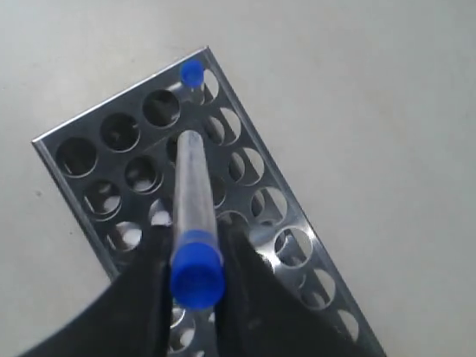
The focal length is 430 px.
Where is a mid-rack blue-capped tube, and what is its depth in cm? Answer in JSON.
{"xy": [197, 275], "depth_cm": 9.3}
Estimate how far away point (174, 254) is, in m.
0.100
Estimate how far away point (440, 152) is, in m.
0.359
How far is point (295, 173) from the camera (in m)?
0.334
